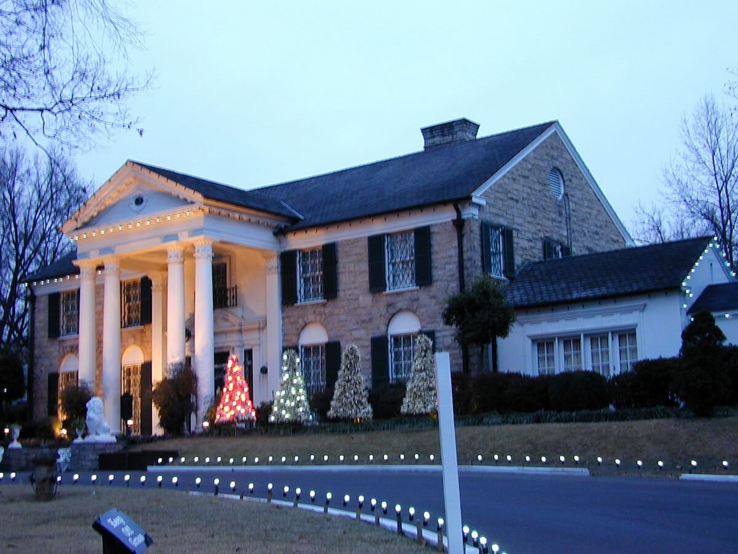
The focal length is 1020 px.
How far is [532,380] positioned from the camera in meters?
24.8

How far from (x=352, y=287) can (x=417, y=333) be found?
2775mm

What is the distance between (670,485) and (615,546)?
216 inches

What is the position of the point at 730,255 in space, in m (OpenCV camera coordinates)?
(14.09, -0.85, 39.91)

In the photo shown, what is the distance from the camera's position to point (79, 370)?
34.3 metres

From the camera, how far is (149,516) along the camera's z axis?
12211 millimetres

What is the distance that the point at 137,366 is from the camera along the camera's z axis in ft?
119

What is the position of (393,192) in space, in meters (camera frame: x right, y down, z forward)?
(0.77, -2.61, 31.61)

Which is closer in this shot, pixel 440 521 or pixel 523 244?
pixel 440 521

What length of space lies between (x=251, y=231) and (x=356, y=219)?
355cm

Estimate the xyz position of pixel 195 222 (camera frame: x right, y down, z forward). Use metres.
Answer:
(-5.24, -1.64, 30.91)

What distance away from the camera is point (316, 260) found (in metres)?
32.2

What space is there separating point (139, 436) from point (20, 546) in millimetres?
21682

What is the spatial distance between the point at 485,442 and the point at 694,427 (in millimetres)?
4393

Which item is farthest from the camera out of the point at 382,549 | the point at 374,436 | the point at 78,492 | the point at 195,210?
the point at 195,210

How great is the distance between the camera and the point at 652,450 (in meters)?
18.8

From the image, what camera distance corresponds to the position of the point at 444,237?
95.1 feet

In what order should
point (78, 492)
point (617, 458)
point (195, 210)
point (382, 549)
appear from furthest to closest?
point (195, 210) > point (617, 458) > point (78, 492) > point (382, 549)

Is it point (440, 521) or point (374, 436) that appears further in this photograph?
point (374, 436)

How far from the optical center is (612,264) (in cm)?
2766

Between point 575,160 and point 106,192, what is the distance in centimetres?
1555

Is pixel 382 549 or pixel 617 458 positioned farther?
pixel 617 458

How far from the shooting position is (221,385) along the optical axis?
1336 inches
